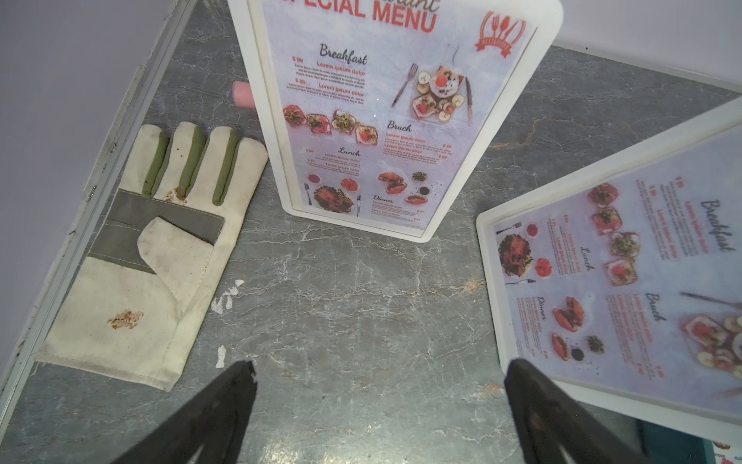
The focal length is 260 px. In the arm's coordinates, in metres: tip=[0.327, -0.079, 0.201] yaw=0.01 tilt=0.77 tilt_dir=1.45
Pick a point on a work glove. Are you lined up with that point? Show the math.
Work glove: at (133, 281)
Spot straight below the gripper: (353, 333)
Error right in the picture ≈ -0.226 m
Error up in the picture ≈ 0.050 m
Picture right, in the arm's axes = (cos(yaw), sin(yaw)) = (cos(0.01), sin(0.01)) = (1.000, 0.010)
Picture up, in the arm's axes = (-sin(yaw), cos(yaw)) = (-0.010, 1.000)
Move = error right × picture right + error up × picture up = -0.226 × (1.000, 0.010) + 0.050 × (-0.010, 1.000) = (-0.227, 0.048) m
Target = tip + move = (0.327, -0.079) + (-0.227, 0.048) = (0.100, -0.031) m
Length of the move = √((-0.227)² + 0.048²) = 0.232 m
Lined up (within 0.02 m)? 0.232 ≥ 0.02, so no
